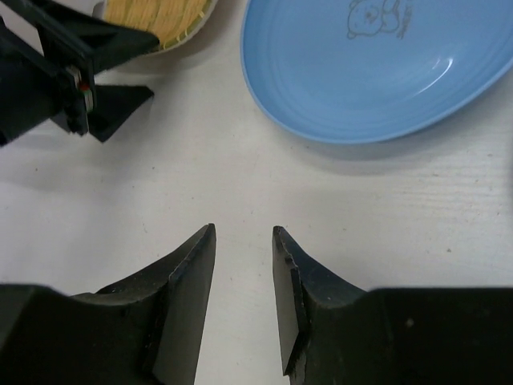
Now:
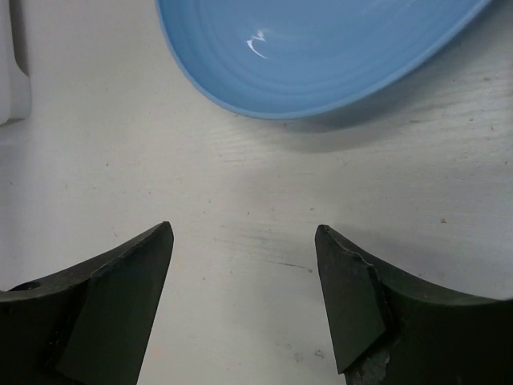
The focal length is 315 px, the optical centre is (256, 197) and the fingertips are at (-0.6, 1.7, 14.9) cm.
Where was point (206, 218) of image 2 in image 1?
[244, 226]
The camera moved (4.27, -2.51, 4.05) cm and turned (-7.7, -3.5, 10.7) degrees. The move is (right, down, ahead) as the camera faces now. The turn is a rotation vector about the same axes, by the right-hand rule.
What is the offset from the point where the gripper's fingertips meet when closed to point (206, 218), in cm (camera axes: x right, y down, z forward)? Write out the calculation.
In image 1: (244, 226)
Lens distortion: small
With the camera's turn undone = (244, 226) rotated by (7.7, 3.5, -10.7) degrees = (265, 184)
Disparity in x = 265 - 206 = 59 px
Pixels from centre = 265 - 256 = 9 px
Depth = (focal length · move right - pixels from centre · move ahead) / disparity = (315 · 4.27 - 9 · 4.05) / 59 = (1345.05 - 36.45) / 59 = 1308.6 / 59 = 22.2 cm
Right of the camera = (x - centre x) · depth / focal length = (206 - 256) · 22.2 / 315 = -3.5 cm
Down from the camera = (y - centre y) · depth / focal length = (218 - 197) · 22.2 / 315 = 1.5 cm
Offset = (right, down, depth) - fingertips = (-3.5, 1.5, 22.2) - (-0.6, 1.7, 14.9) = (-2.9, -0.2, 7.3) cm
Between the fingers? no
